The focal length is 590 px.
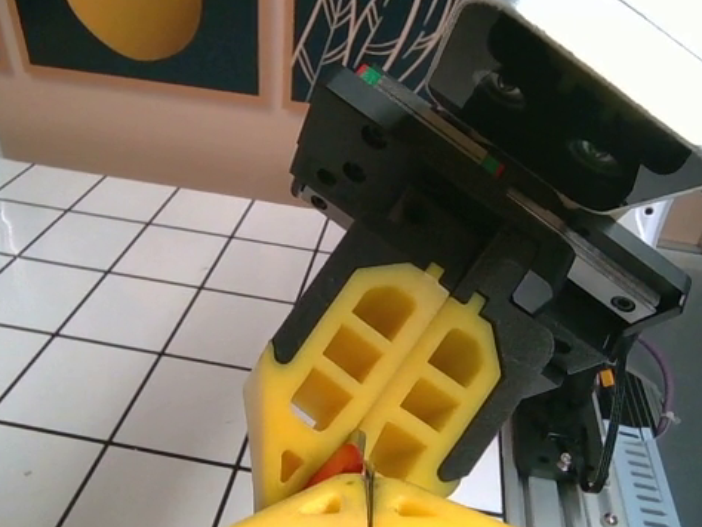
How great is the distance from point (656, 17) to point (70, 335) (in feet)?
1.793

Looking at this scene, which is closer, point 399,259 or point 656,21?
point 656,21

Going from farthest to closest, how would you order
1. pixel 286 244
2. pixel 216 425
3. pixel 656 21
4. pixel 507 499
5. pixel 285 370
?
pixel 286 244 > pixel 216 425 > pixel 507 499 > pixel 285 370 > pixel 656 21

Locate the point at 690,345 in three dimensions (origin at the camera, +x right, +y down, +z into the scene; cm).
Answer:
(35.2, 8.5, 59.5)

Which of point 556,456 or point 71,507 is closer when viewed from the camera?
point 71,507

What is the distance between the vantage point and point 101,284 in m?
0.589

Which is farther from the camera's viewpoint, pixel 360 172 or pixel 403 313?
pixel 360 172

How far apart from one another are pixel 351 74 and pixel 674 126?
7.2 cm

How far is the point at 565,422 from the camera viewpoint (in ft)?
1.560

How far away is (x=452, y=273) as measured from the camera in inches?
5.05

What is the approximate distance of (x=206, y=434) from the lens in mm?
451

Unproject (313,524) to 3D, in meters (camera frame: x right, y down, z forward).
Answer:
(-0.005, 0.033, 0.073)

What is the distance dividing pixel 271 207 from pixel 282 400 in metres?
0.642

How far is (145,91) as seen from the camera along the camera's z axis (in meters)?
0.776

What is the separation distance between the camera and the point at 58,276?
1.954 ft

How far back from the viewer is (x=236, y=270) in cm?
63.1

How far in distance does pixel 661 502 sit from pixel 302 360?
0.434 m

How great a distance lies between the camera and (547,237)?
0.132m

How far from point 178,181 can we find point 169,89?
0.124 meters

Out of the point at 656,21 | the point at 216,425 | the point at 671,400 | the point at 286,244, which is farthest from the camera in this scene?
the point at 286,244

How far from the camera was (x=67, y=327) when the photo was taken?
534mm

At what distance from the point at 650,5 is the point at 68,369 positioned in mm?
516

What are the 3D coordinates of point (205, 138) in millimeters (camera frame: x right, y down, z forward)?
(-195, -167, 794)
